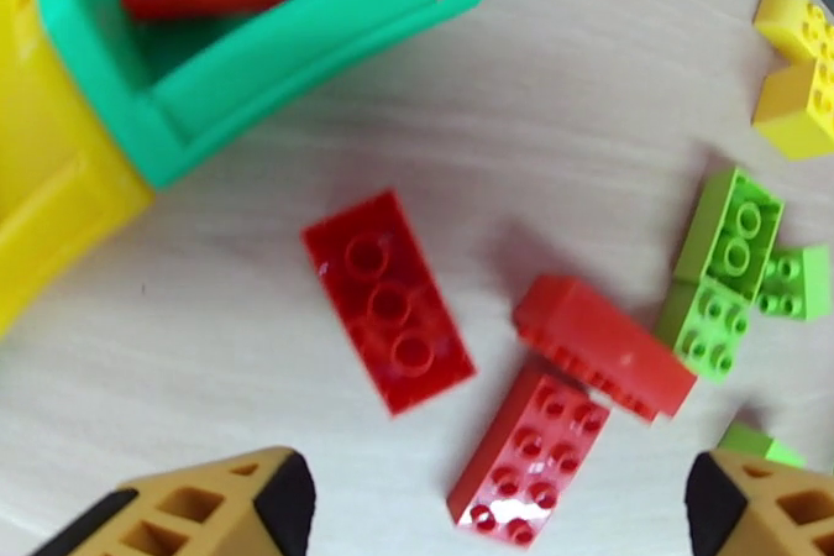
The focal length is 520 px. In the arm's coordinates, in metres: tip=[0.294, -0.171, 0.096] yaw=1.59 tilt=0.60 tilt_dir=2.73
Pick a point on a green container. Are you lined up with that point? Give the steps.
Green container: pixel (174, 89)
Where the gripper would land if it went straight down: (441, 393)
Error right in the picture ≈ -0.079 m
Error up in the picture ≈ 0.086 m
Picture right, in the arm's axes = (cos(yaw), sin(yaw)) = (cos(1.59), sin(1.59)) = (-0.019, 1.000)
Picture up, in the arm's axes = (-sin(yaw), cos(yaw)) = (-1.000, -0.019)
Move = error right · picture right + error up · picture up = -0.079 · (-0.019, 1.000) + 0.086 · (-1.000, -0.019) = (-0.084, -0.081) m
Target = tip + move = (0.294, -0.171) + (-0.084, -0.081) = (0.210, -0.252) m
Distance to move = √((-0.084)² + (-0.081)²) = 0.117 m
Lined up (within 0.02 m)? 0.117 ≥ 0.02, so no
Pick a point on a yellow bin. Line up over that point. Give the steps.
Yellow bin: pixel (71, 188)
Where the gripper would land if it went straight down: (441, 393)
Error right in the picture ≈ -0.115 m
Error up in the picture ≈ 0.059 m
Picture right, in the arm's axes = (cos(yaw), sin(yaw)) = (cos(1.59), sin(1.59)) = (-0.019, 1.000)
Picture up, in the arm's axes = (-sin(yaw), cos(yaw)) = (-1.000, -0.019)
Move = error right · picture right + error up · picture up = -0.115 · (-0.019, 1.000) + 0.059 · (-1.000, -0.019) = (-0.057, -0.116) m
Target = tip + move = (0.294, -0.171) + (-0.057, -0.116) = (0.237, -0.287) m
Distance to move = √((-0.057)² + (-0.116)²) = 0.129 m
Lined up to begin with (within 0.02 m)? 0.129 ≥ 0.02, so no
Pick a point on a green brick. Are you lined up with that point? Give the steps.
Green brick: pixel (730, 237)
Where the gripper would land if it went straight down: (441, 393)
Error right in the picture ≈ 0.113 m
Error up in the picture ≈ 0.050 m
Picture right, in the arm's axes = (cos(yaw), sin(yaw)) = (cos(1.59), sin(1.59)) = (-0.019, 1.000)
Picture up, in the arm's axes = (-sin(yaw), cos(yaw)) = (-1.000, -0.019)
Move = error right · picture right + error up · picture up = 0.113 · (-0.019, 1.000) + 0.050 · (-1.000, -0.019) = (-0.052, 0.112) m
Target = tip + move = (0.294, -0.171) + (-0.052, 0.112) = (0.242, -0.059) m
Distance to move = √((-0.052)² + 0.112²) = 0.123 m
Lined up (within 0.02 m)? 0.123 ≥ 0.02, so no
